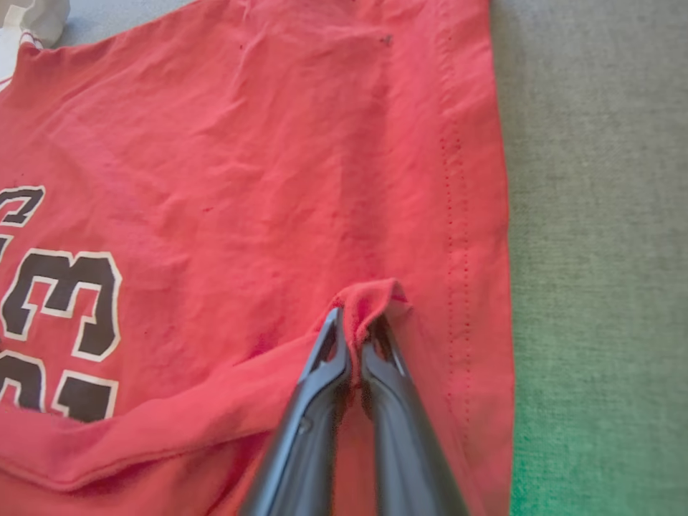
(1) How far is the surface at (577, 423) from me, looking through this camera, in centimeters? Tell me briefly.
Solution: The surface at (577, 423) has a depth from the camera of 9.5 centimeters.
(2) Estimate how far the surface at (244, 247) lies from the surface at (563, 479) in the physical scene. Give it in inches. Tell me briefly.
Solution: Between the surface at (563, 479) and the surface at (244, 247), the distance is 5.1 inches.
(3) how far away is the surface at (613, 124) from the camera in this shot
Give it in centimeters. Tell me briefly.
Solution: Looking through the camera, the surface at (613, 124) is about 12.1 centimeters away.
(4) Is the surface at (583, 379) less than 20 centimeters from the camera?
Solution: Yes.
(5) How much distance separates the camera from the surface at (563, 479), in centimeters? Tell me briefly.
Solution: The surface at (563, 479) is at a depth of 9.2 centimeters.
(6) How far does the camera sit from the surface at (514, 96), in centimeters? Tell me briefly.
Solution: The surface at (514, 96) appears at a camera distance of 13.7 centimeters.
